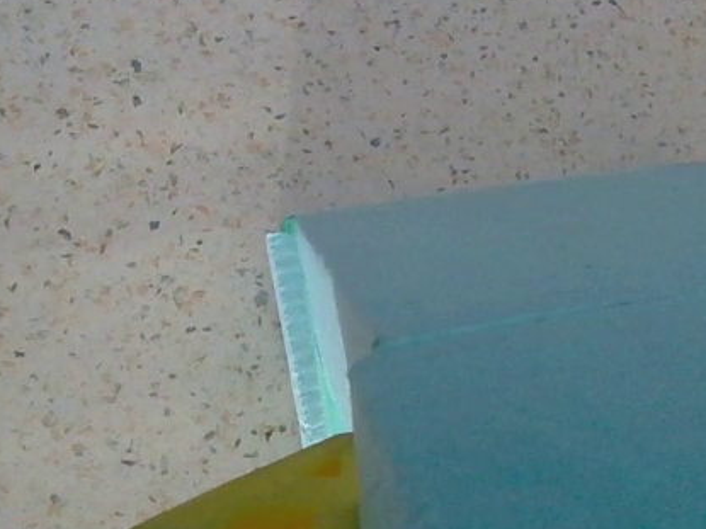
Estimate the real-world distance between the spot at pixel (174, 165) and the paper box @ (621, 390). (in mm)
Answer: 160
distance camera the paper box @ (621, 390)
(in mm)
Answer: 78
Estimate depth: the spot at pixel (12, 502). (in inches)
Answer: 7.2
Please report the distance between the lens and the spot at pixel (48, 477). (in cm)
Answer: 18.5
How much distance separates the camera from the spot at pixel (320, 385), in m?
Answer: 0.197
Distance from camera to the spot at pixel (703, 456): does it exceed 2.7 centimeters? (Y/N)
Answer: Y
